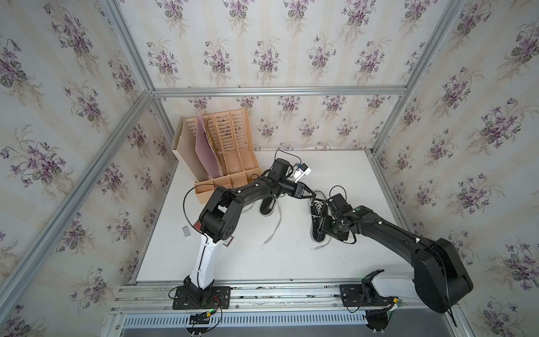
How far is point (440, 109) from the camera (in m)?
0.825
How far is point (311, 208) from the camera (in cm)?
95.8
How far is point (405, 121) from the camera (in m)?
1.016
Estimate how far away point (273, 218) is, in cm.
95.3
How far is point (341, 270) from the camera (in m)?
0.828
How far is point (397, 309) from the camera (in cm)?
71.1
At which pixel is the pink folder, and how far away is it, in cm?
(207, 154), 96.2 cm
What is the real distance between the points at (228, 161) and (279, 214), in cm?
46.5
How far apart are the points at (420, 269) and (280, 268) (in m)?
0.514
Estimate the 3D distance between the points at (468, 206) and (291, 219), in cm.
64.4
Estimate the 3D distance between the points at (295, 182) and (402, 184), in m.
0.609
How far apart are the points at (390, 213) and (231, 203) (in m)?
0.802
